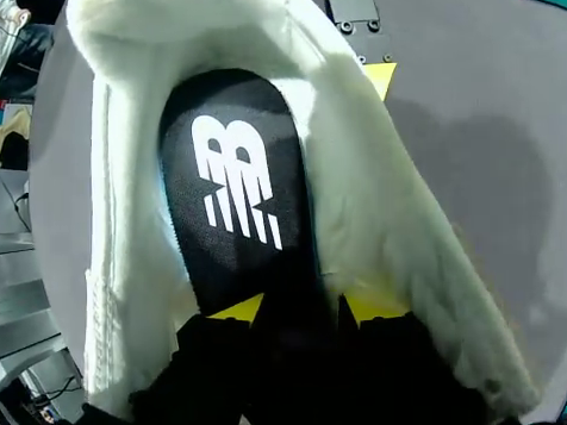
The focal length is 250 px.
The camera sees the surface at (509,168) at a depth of 104 mm.
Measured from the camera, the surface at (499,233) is 107 mm away.
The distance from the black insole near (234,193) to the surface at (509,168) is 154 mm.
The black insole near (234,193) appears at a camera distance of 96 mm.
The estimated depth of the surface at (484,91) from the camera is 105 mm.
